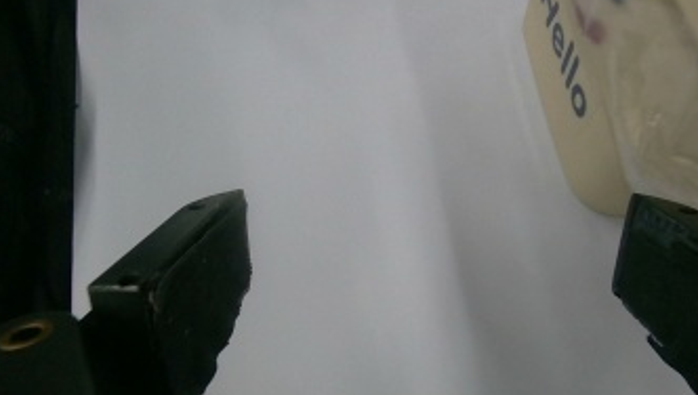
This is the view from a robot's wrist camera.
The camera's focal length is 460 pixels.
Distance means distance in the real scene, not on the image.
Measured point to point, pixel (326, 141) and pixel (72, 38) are 17.9 cm apart.
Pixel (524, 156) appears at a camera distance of 24.4 cm.
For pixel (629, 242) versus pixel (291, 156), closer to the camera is pixel (629, 242).
